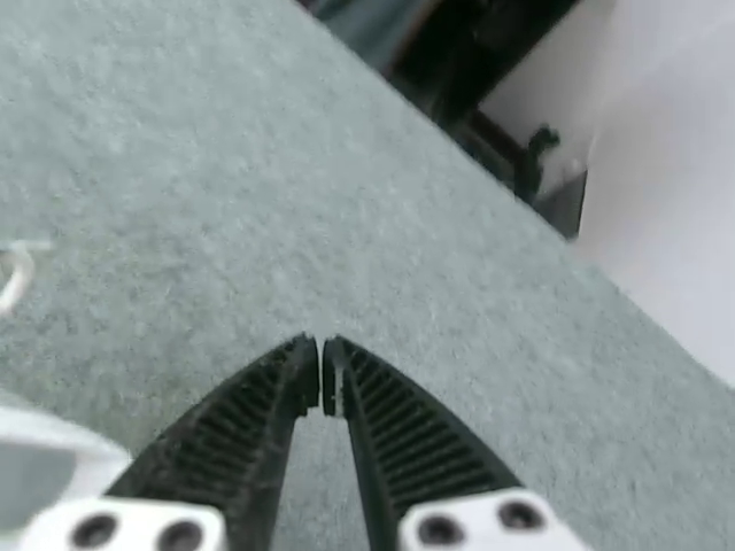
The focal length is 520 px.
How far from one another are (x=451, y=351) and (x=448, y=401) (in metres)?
0.041

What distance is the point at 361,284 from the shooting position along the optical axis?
1.311 ft

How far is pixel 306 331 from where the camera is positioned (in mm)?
360

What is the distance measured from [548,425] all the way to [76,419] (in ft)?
1.120

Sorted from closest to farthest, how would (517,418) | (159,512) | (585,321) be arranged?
(159,512), (517,418), (585,321)

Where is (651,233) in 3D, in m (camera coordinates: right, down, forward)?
(0.600, -0.079, 1.082)

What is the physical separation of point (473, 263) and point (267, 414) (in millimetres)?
390

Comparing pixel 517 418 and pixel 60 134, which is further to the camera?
pixel 517 418

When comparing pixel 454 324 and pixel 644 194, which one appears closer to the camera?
pixel 454 324

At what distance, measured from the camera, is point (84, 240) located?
1.036 feet

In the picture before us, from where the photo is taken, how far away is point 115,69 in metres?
0.381

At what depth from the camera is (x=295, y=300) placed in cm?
36.6

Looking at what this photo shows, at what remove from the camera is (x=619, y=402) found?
18.97 inches

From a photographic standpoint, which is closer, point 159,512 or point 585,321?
point 159,512

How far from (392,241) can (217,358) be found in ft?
0.588

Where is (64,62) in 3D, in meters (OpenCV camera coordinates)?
(-0.206, -0.145, 0.363)

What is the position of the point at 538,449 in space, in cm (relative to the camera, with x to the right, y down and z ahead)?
(13.9, 14.0, 41.0)

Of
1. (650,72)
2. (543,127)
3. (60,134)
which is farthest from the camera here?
(543,127)

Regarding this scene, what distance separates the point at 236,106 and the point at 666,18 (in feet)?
4.717

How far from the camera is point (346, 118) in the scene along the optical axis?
1.557ft

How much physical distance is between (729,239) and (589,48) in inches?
34.64

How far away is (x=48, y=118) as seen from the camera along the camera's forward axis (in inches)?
13.36

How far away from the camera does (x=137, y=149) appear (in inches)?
14.17
